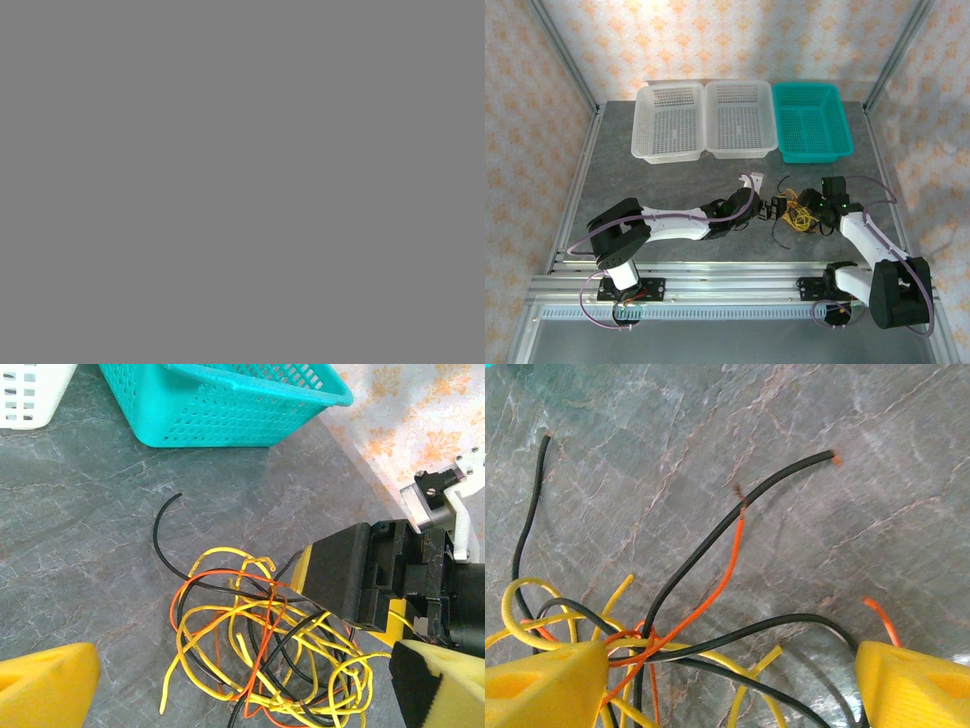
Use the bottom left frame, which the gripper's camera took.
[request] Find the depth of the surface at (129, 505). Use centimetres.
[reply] It's about 25.0 centimetres away.
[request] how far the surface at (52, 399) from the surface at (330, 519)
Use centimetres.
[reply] Close to 31.0 centimetres.
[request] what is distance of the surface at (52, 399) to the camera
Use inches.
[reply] Approximately 8.4 inches.
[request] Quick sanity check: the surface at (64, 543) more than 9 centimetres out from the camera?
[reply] yes
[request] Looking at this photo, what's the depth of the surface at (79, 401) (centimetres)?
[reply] Depth: 27.9 centimetres.
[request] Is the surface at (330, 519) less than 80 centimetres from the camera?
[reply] yes
